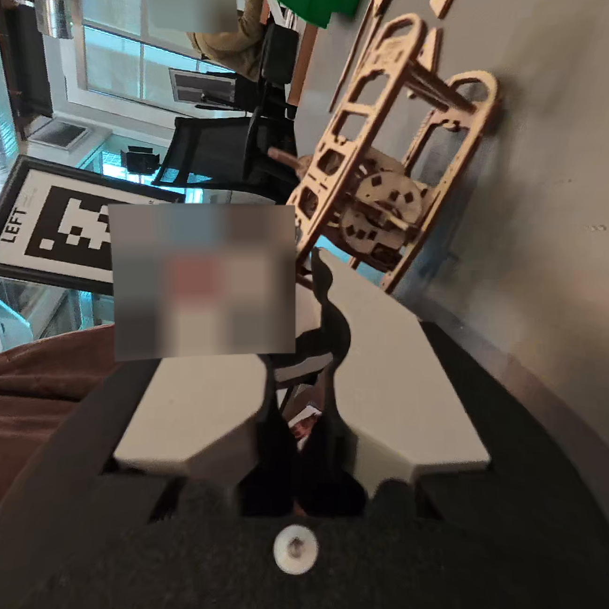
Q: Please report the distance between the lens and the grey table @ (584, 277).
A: ~0.100 m
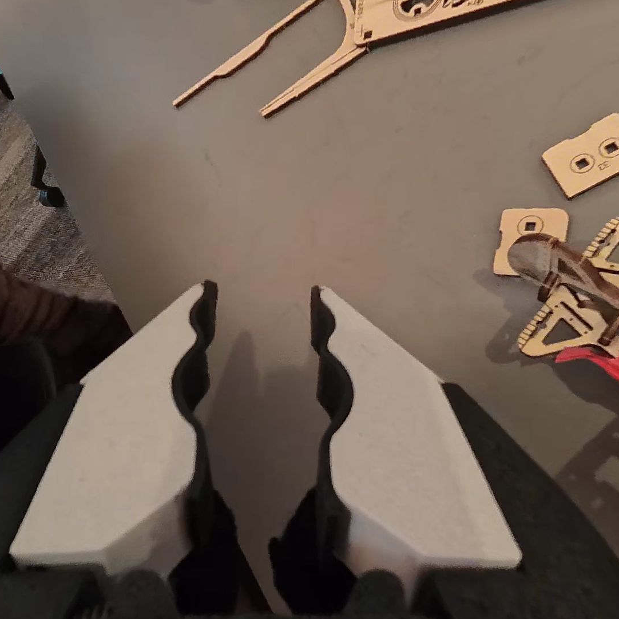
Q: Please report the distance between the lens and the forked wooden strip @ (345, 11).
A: ~0.268 m
